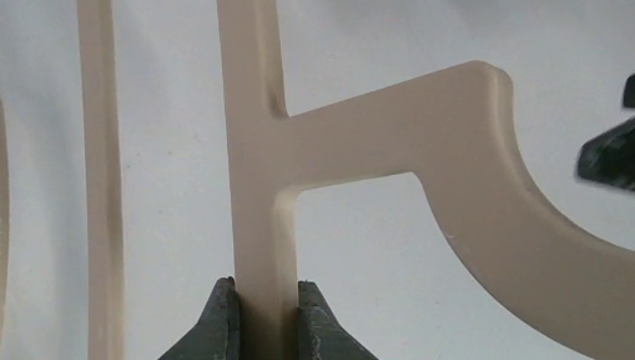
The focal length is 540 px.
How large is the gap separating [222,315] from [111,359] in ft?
0.606

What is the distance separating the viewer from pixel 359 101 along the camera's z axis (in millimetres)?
111

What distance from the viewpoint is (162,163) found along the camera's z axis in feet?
0.956

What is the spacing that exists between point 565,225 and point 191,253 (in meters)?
0.224

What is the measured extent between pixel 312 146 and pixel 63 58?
9.40 inches

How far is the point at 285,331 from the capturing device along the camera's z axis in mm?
117

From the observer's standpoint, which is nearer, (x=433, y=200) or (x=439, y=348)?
(x=433, y=200)

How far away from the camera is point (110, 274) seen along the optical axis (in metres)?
0.270

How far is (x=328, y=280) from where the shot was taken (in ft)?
0.948

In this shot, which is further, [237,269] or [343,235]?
[343,235]

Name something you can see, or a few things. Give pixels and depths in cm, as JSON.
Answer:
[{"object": "hook", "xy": [497, 215], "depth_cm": 9.4}]

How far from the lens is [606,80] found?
13.31 inches

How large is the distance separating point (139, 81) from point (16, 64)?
69mm

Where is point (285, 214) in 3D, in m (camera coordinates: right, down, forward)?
(-0.008, 0.008, 0.123)

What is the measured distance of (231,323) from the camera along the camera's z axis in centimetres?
10.6

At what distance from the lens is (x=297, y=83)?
0.312 m

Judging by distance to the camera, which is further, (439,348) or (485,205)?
(439,348)

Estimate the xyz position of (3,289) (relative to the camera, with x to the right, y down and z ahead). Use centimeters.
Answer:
(-16.5, 5.7, 26.5)
